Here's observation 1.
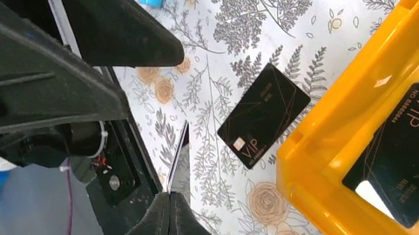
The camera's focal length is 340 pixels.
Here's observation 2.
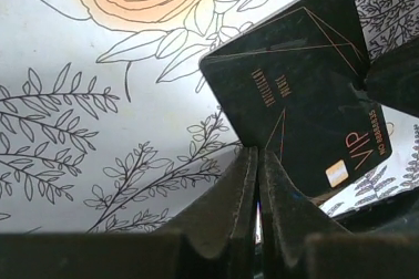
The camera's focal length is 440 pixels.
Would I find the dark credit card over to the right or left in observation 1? Right.
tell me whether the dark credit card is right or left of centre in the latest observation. Right.
